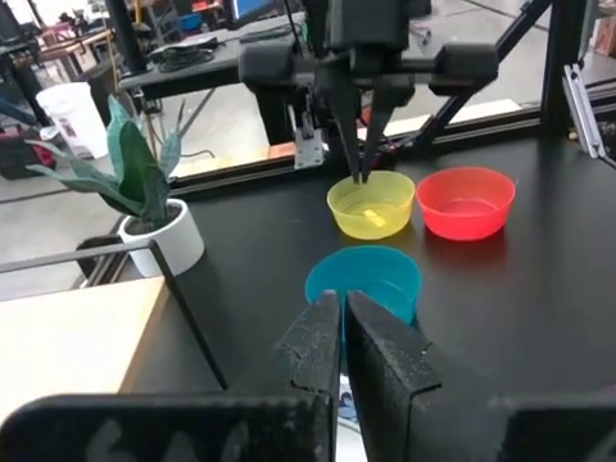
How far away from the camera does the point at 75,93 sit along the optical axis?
11.455 ft

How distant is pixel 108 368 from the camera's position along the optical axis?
0.848ft

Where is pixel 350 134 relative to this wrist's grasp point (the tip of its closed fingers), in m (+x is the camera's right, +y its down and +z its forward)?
(0.024, -0.096, 0.216)

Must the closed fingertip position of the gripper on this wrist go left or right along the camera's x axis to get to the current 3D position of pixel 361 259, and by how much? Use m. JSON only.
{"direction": "right", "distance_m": 0.051}

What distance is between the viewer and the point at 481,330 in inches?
16.06

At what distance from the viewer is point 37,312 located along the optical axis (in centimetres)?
32.3

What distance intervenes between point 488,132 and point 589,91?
0.24m

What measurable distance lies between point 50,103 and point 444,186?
3.86 meters

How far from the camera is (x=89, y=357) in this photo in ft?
0.89

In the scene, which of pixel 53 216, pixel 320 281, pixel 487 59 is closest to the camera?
pixel 487 59

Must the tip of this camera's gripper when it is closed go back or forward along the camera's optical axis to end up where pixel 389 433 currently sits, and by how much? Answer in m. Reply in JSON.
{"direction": "back", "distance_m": 0.042}

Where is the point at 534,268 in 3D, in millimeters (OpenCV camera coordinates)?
(251, 42, 461)

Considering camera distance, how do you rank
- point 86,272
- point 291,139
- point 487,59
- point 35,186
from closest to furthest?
1. point 487,59
2. point 86,272
3. point 291,139
4. point 35,186

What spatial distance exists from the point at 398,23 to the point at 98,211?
2.95 meters

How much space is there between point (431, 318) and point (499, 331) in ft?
0.21

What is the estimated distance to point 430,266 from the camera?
49.8cm

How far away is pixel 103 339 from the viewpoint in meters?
0.28

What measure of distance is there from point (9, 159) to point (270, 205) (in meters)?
3.88

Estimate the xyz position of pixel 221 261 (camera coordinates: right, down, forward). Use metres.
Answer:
(-0.123, 0.043, 0.590)

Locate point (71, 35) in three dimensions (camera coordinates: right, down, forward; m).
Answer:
(-2.434, -2.011, 4.226)

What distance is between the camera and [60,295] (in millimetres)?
335

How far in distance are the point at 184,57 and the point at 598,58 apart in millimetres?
3325

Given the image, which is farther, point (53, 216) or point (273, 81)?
point (53, 216)

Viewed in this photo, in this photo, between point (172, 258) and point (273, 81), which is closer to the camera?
point (273, 81)

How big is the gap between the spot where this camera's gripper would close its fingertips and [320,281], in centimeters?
34.7

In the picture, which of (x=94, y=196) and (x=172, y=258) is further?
(x=94, y=196)

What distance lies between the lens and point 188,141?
126.03 inches
